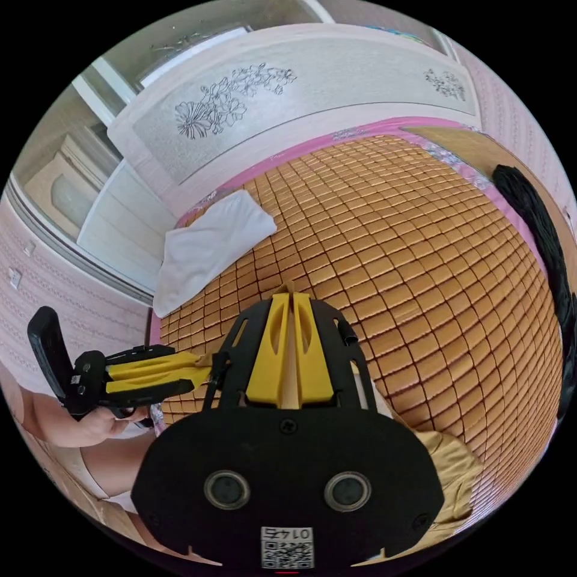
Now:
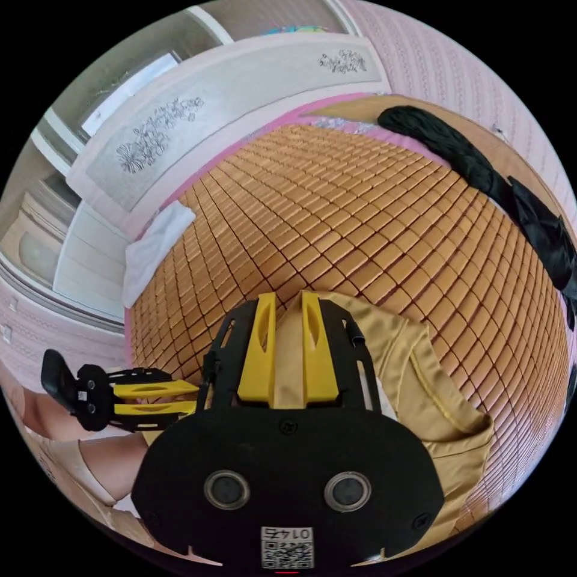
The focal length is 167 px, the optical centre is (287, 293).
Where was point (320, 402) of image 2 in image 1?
on the gripper
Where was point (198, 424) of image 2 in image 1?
on the gripper
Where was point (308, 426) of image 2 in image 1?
on the gripper
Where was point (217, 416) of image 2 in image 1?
on the gripper
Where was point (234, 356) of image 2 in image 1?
on the gripper
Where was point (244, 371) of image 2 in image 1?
on the gripper
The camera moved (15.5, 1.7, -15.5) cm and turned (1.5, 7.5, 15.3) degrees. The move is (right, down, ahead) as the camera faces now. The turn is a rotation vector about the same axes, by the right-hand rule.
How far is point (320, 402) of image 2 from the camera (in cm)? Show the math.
In image 1: it moves with the camera, so can't triangulate
Depth ≈ 5.7 cm
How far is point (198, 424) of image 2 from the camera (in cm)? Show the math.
In image 1: it moves with the camera, so can't triangulate
Depth ≈ 4.1 cm
